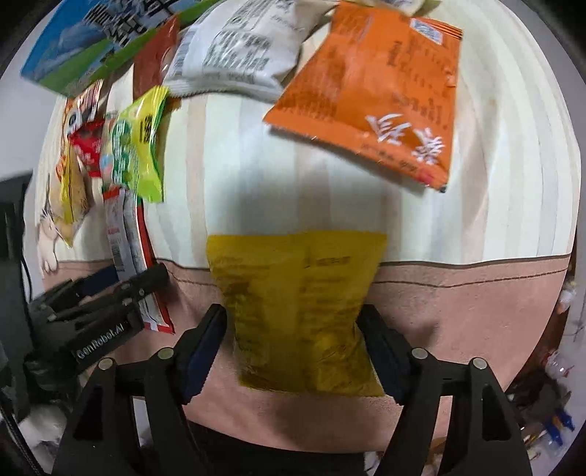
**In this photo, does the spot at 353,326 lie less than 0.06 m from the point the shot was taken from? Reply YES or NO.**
NO

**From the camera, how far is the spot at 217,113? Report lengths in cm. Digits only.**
10.6

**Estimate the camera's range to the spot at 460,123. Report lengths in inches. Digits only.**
2.9

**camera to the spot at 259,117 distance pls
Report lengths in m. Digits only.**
0.101

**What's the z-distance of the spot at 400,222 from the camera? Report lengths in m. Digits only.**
0.098

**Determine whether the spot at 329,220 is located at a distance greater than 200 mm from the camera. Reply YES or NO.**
NO

